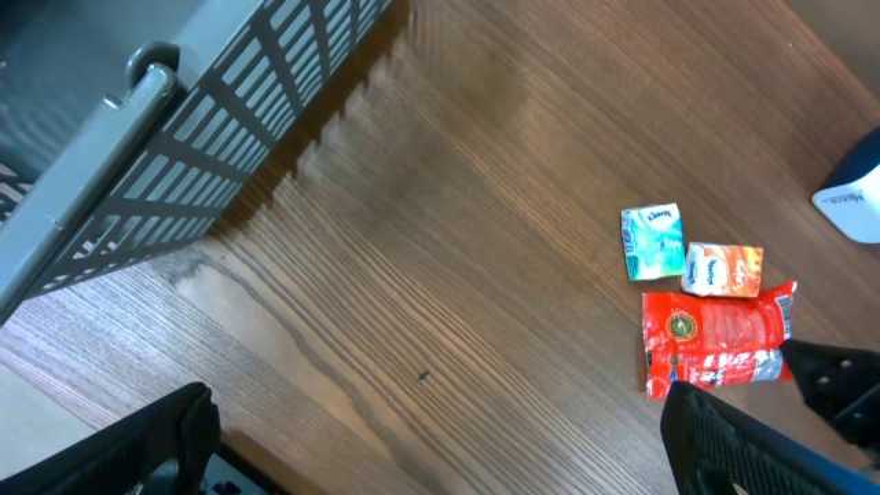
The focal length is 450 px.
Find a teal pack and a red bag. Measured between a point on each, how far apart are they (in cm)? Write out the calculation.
Teal pack: pixel (652, 222), depth ~ 43.8 cm
Red bag: pixel (712, 337), depth ~ 44.7 cm
Difference in the image plane ~ 13.3 cm
Depth difference = 44.7 - 43.8 = 0.9 cm
Total distance = sqrt(difference in the image plane**2 + depth difference**2) = sqrt(13.3**2 + 0.9**2) = 13.3 cm
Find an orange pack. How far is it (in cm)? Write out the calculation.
Position in the image: (722, 267)
Opposite edges: (684, 267), (761, 273)
Apparent size = sqrt((761 - 684)**2 + (273 - 267)**2) = 77 px
Real size ~ 8.0 cm
Distance from the camera = focal length * real size / apparent size = 450 * 8.0 / 77 = 46.8 cm
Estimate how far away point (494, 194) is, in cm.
44.8
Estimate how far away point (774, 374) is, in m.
0.453
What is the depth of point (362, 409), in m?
0.434
